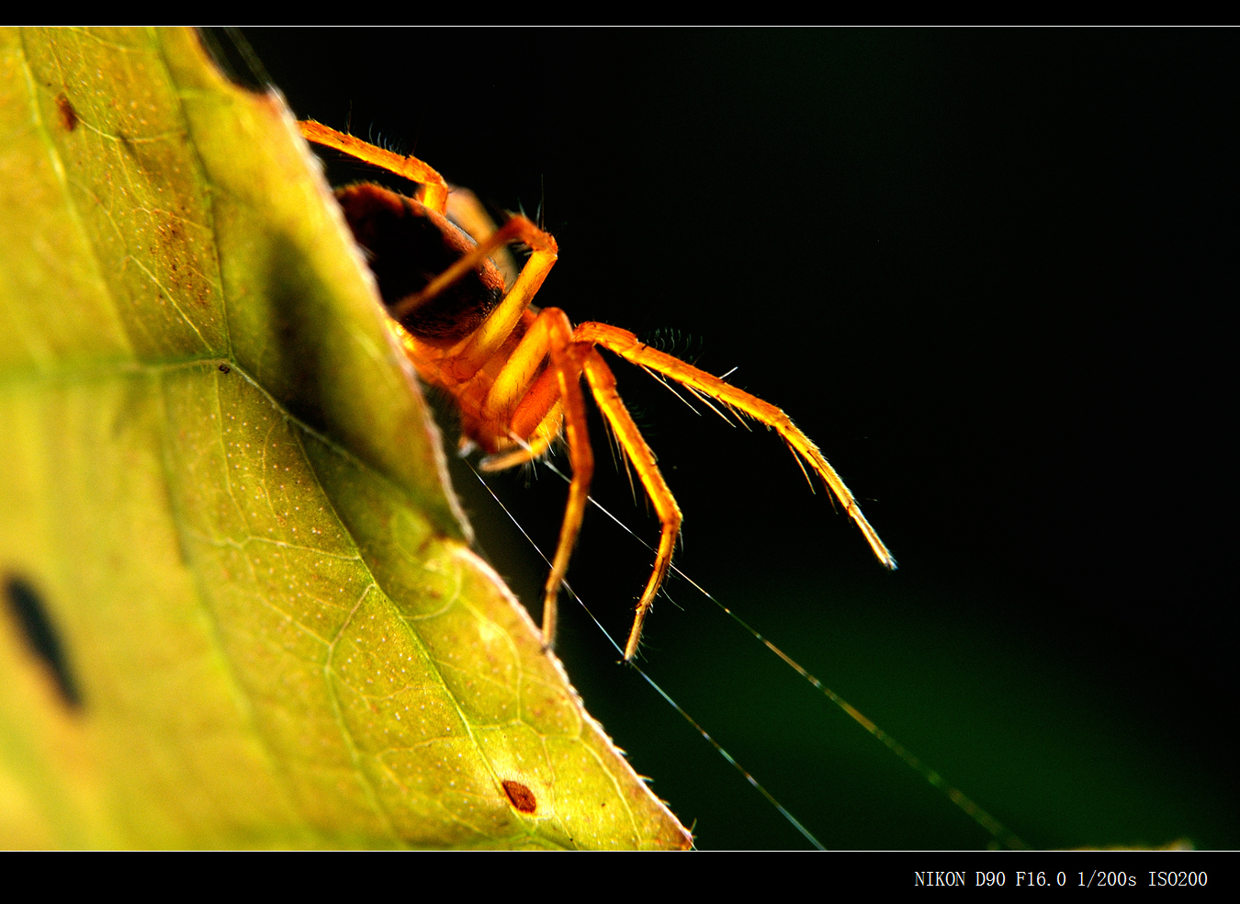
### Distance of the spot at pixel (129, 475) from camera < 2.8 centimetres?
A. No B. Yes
B.

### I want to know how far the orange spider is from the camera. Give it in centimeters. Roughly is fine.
3 centimetres

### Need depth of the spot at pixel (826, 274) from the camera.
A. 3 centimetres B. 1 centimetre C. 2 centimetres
A.

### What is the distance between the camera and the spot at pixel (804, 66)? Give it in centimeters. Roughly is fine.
4 centimetres

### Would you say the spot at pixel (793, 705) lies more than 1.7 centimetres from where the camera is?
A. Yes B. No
A.

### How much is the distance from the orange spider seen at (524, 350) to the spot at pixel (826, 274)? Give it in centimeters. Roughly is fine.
1 centimetre

